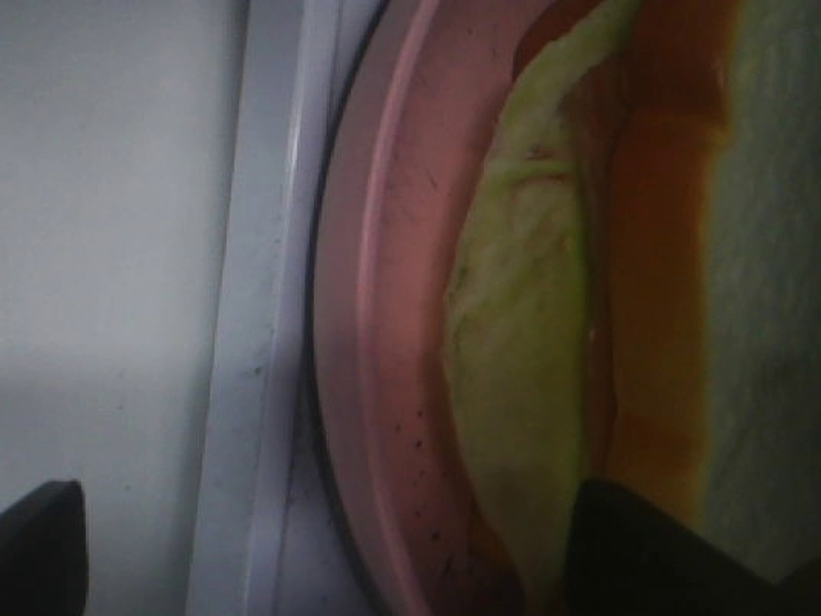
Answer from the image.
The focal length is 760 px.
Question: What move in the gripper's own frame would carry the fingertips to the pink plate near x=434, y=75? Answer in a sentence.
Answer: Getting the fingertips onto the pink plate requires moving 0.9 in to the right, 2.6 in up and 2.7 in forward.

